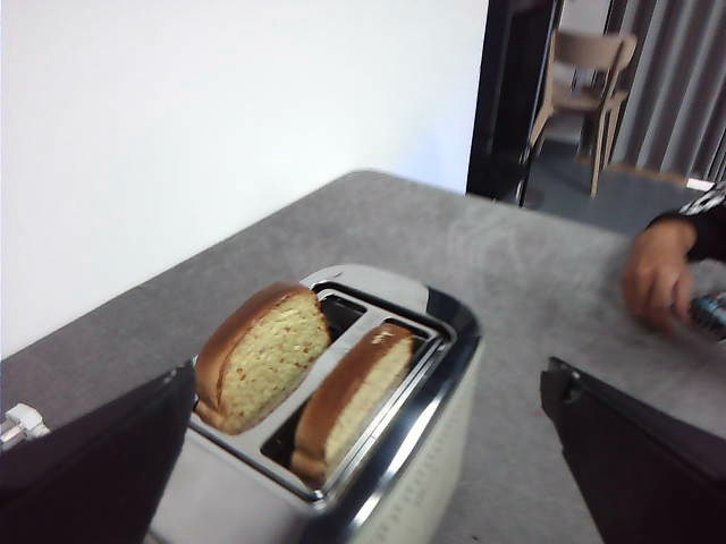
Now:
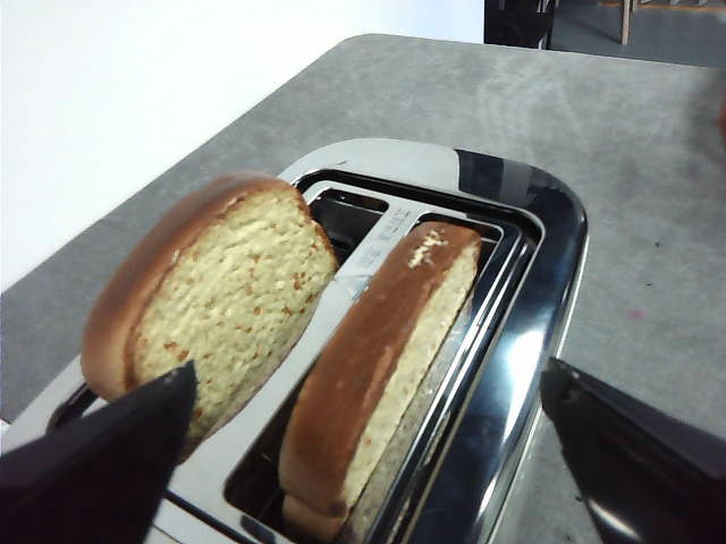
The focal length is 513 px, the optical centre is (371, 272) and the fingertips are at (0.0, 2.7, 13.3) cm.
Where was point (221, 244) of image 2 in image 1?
[273, 319]
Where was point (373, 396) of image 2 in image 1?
[347, 401]
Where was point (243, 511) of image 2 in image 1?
[270, 458]
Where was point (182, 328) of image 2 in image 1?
[246, 361]
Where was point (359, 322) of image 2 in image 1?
[344, 367]
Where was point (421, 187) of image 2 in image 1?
[388, 301]
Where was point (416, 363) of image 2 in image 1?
[370, 394]
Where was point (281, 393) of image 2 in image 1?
[290, 409]
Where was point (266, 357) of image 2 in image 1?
[280, 391]
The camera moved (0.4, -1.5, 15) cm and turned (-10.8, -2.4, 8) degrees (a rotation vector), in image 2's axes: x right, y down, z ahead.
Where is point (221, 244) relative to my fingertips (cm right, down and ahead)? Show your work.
In image 1: (273, 319)
Lens distortion: small
Without the rotation = (273, 319) rotated by (10.8, 2.4, -8) degrees = (296, 234)
Shift in x = 296 - 221 = 75 px
Pixels from centre = 296 - 371 = -75 px
Depth = (focal length × move right - pixels from centre × move ahead) / shift = (513 × 0.4 - (-75) × 15) / 75 = (205.2 - (-1125)) / 75 = 1330.2 / 75 = 17.7 cm
Right of the camera = (x - centre x) × depth / focal length = (221 - 371) × 17.7 / 513 = -5.2 cm
Down from the camera = (y - centre y) × depth / focal length = (244 - 272) × 17.7 / 513 = -1.0 cm
From the fingertips = (right, down, depth) - fingertips = (-5.2, -1.0, 17.7) - (0.0, 2.7, 13.3) = (-5.2, -3.7, 4.4) cm
Would closing now pinch that exact spot? no
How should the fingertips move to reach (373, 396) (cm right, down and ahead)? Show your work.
In image 1: (347, 401)
Lens distortion: small
Without the rotation = (347, 401) rotated by (10.8, 2.4, -8) degrees = (380, 302)
Shift in y = 302 - 396 = -94 px
Pixels from centre = 302 - 272 = 30 px
Depth = (focal length × move down - pixels from centre × move ahead) / shift = (513 × (-1.5) - 30 × 15) / (-94) = (-769.5 - 450) / (-94) = -1219.5 / (-94) = 13.0 cm
Right of the camera = (x - centre x) × depth / focal length = (373 - 371) × 13.0 / 513 = 0.1 cm
Down from the camera = (y - centre y) × depth / focal length = (396 - 272) × 13.0 / 513 = 3.1 cm
From the fingertips = (right, down, depth) - fingertips = (0.1, 3.1, 13.0) - (0.0, 2.7, 13.3) = (0.1, 0.4, -0.3) cm
Would closing now pinch that exact spot? yes
